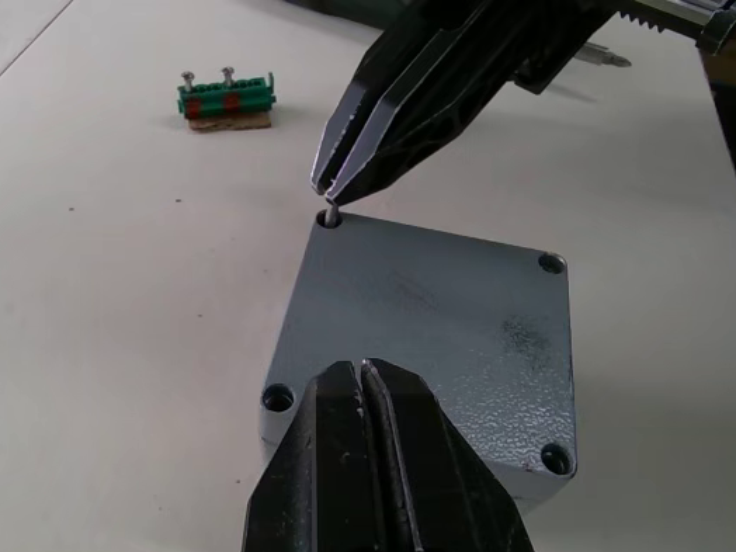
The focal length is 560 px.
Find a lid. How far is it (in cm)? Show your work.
Pixel: (440, 337)
Opposite edges: (281, 327), (573, 386)
Size in the image = √((573 − 281)² + (386 − 327)²) = 298 px
True size ≈ 7.4 cm
Distance = focal length × true size / size in the image = 560 × 7.4 / 298 = 13.9 cm
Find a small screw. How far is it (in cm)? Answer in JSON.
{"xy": [330, 217], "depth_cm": 15.1}
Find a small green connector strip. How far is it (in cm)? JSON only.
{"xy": [225, 104], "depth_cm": 27.3}
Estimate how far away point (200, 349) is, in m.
0.205
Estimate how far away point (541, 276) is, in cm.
15.2
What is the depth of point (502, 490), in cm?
6.5
